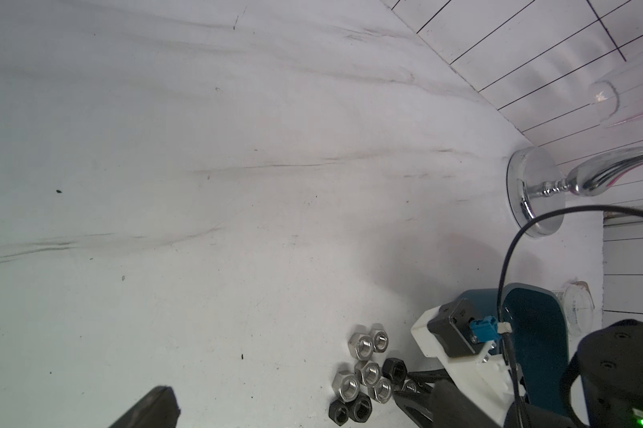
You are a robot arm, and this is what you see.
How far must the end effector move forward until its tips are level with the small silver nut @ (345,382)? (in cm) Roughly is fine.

12

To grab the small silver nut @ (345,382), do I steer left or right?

right

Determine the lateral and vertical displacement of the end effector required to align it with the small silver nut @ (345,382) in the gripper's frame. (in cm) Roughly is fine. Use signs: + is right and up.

[+5, -15]

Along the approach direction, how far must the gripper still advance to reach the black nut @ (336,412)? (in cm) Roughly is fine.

10

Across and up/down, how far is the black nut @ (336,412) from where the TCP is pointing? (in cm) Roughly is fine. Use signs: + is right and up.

[+4, -17]

